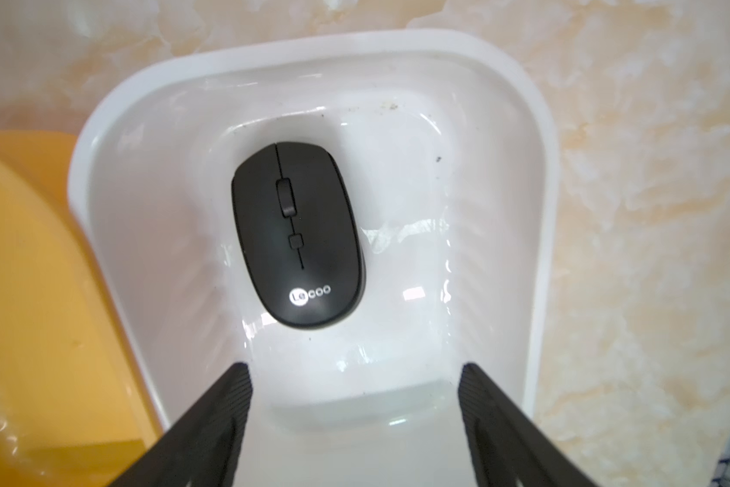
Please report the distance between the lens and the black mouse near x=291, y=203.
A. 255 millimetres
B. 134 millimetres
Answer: B
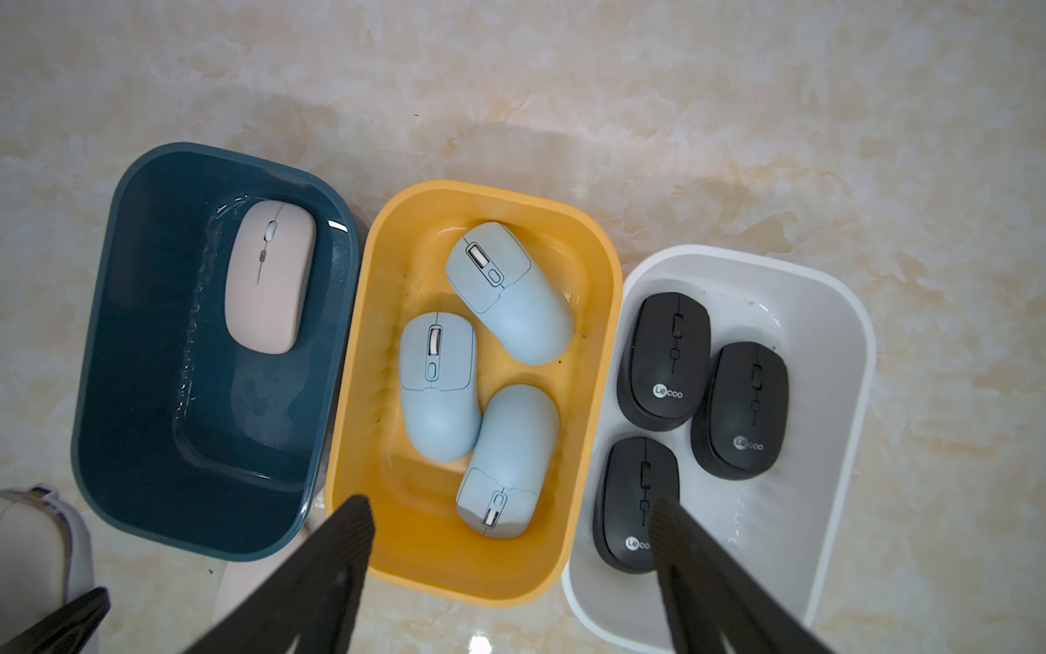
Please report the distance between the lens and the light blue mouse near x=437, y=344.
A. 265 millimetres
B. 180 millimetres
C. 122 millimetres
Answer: A
